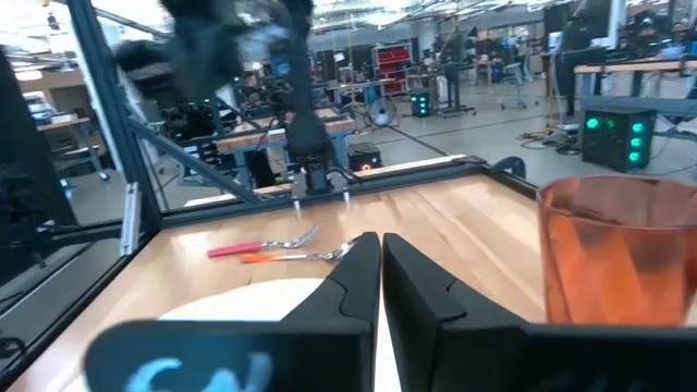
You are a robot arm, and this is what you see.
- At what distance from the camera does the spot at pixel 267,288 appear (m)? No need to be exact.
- The camera is 0.46 metres from the spot at pixel 267,288.
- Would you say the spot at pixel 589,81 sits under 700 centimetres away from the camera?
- Yes
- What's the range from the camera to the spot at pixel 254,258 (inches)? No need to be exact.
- Looks like 22 inches.
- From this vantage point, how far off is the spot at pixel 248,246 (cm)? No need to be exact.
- Depth: 59 centimetres.
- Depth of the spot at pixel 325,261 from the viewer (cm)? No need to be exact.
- The spot at pixel 325,261 sits about 52 centimetres away.
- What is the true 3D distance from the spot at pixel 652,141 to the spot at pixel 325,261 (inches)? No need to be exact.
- approx 134 inches
